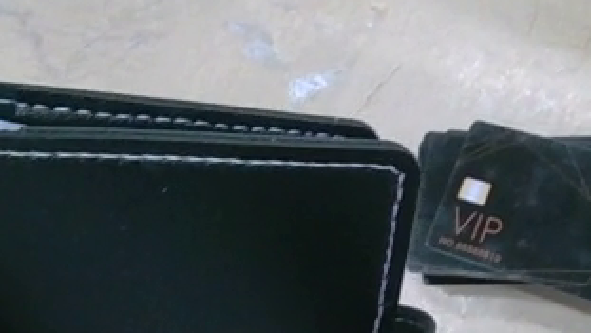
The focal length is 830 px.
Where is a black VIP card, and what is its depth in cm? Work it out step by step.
Position in the image: (555, 210)
Edges: (540, 284), (572, 145)
Apparent size = √((572 - 540)² + (284 - 145)²) = 143 px
Physical size ≈ 5.3 cm
Distance = focal length · physical size / apparent size = 830 · 5.3 / 143 = 30.8 cm
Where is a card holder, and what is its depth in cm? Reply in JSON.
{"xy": [164, 238], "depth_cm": 12.7}
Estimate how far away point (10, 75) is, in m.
0.448
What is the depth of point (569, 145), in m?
0.307
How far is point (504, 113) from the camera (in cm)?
34.7
